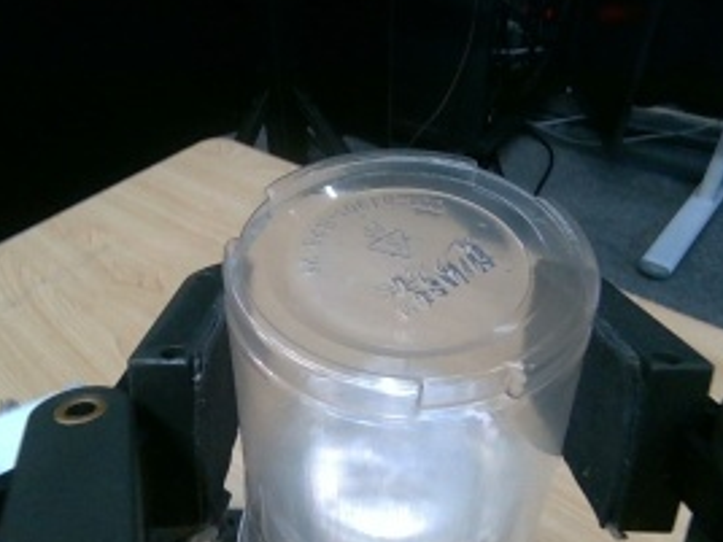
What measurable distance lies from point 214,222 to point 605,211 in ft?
4.385

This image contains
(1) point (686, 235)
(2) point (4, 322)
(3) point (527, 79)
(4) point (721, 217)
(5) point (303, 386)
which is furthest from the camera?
(3) point (527, 79)

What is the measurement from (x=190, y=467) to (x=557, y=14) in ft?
6.641

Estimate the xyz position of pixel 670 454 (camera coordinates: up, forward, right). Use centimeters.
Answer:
(-2.4, 7.7, 4.0)

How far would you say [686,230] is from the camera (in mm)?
1459

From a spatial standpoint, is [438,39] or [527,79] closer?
[438,39]

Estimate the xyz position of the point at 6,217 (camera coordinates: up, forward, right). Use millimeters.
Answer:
(92, 964, -604)

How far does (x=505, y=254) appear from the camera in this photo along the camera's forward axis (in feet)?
0.266

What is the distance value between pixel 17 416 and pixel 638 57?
1.588m

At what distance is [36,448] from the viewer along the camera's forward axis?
5.9 cm

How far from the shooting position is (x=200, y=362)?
71 mm

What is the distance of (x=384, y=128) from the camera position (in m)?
1.664

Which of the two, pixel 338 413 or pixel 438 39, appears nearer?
pixel 338 413

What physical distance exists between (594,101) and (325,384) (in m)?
1.996

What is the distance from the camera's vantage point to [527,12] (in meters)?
1.721

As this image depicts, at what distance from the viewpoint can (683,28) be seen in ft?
6.001

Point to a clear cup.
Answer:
(408,281)

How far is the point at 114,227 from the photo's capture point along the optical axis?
491mm
